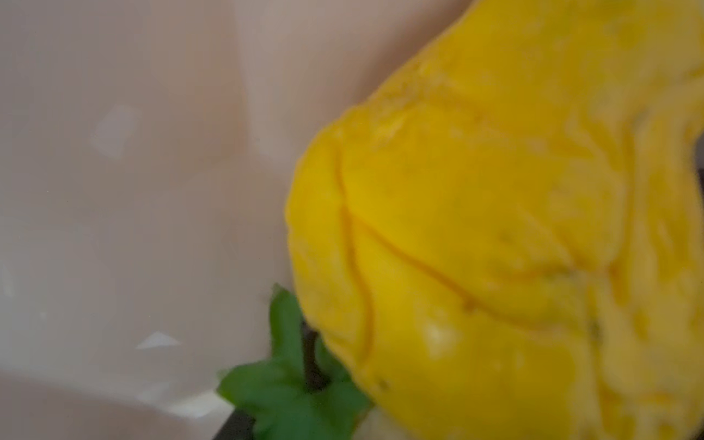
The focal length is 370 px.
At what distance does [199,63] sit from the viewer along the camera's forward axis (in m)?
0.062

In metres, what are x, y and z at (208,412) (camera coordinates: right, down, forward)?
(-0.046, 0.059, 0.125)

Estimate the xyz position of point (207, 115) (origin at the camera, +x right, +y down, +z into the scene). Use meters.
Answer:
(-0.026, -0.018, 0.068)

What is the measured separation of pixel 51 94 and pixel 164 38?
20 mm

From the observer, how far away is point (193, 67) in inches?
2.44

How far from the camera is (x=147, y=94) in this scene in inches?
2.49

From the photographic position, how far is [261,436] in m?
0.070

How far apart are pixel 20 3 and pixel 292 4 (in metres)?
0.039

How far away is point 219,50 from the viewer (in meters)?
0.061

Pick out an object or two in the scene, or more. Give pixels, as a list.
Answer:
- pear [517,216]

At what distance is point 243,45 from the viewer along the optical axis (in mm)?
60

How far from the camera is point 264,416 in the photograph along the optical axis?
0.236 feet

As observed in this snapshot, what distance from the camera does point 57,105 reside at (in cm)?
6.1
